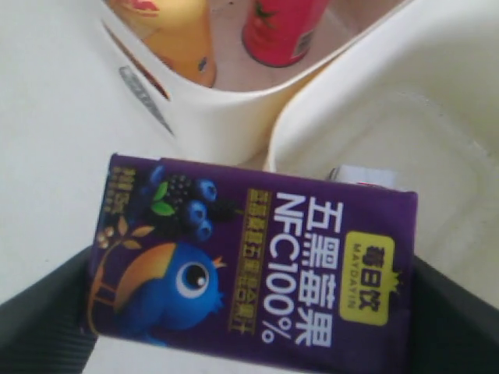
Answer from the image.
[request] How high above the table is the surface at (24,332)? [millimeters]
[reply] about 240 mm
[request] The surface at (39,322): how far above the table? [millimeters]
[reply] about 236 mm
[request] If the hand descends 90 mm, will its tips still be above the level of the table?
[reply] yep
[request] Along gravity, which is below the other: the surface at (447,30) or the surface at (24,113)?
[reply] the surface at (24,113)
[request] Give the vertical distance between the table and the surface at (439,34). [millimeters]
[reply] about 89 mm
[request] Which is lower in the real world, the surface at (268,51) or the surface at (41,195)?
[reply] the surface at (41,195)
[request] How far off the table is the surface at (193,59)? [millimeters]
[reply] about 72 mm
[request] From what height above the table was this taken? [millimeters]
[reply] about 318 mm
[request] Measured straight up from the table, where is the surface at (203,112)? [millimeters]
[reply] about 123 mm
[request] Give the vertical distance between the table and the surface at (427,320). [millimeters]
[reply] about 234 mm
